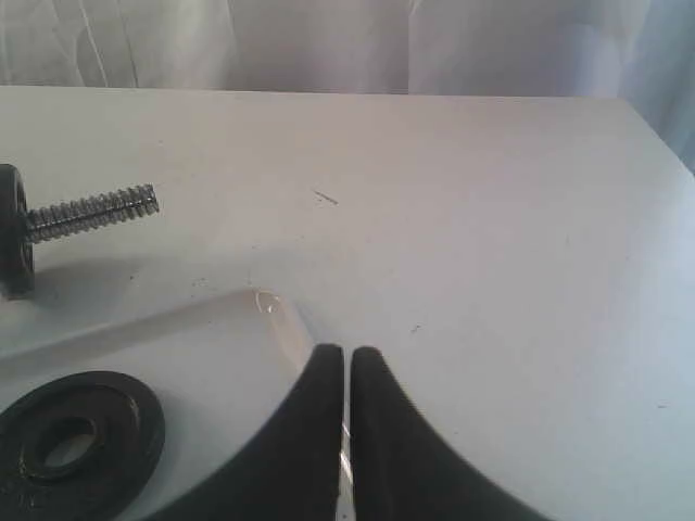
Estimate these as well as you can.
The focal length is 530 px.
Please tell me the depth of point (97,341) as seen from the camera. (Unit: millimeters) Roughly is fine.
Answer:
345 millimeters
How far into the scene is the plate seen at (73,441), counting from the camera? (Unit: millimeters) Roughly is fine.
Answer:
279 millimeters
